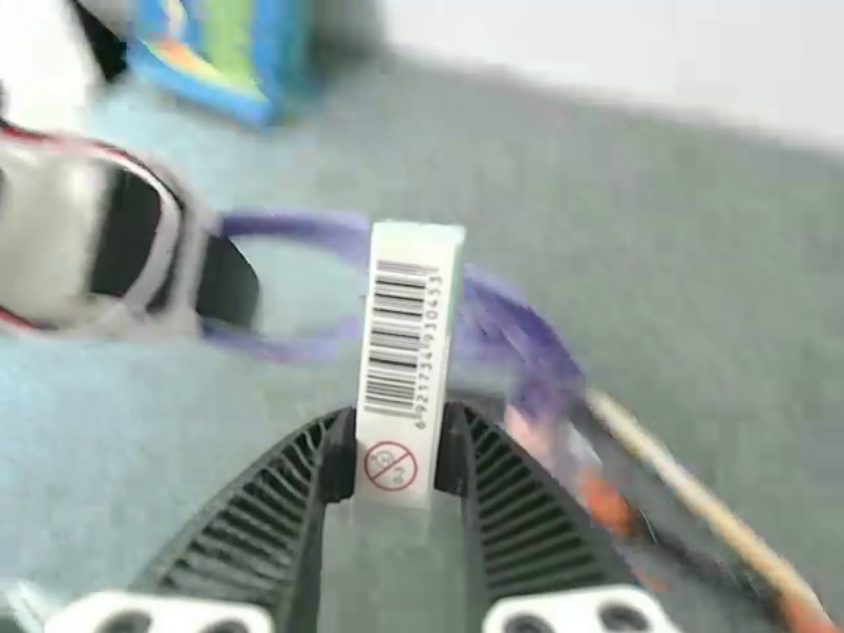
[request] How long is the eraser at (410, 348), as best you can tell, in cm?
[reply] 5.8 cm
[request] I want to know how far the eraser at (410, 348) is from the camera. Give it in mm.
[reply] 118 mm
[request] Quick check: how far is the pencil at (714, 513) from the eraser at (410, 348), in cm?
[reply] 24.1 cm
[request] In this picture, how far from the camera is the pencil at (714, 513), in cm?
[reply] 28.8 cm
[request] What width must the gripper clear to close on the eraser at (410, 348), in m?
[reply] 0.017 m
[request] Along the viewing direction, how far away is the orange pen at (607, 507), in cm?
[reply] 29.6 cm
